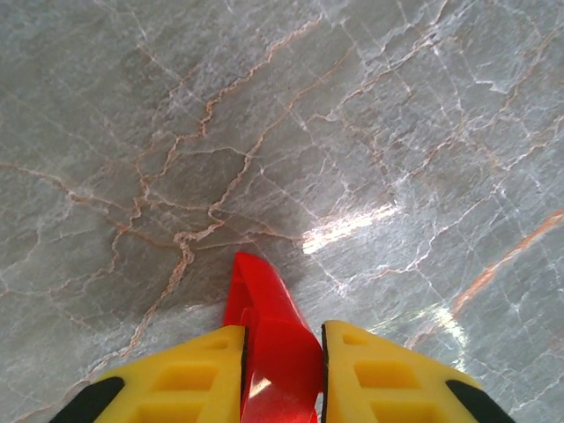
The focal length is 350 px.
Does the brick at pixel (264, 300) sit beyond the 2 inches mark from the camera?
Yes

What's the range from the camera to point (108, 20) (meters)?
Roughly 0.075 meters

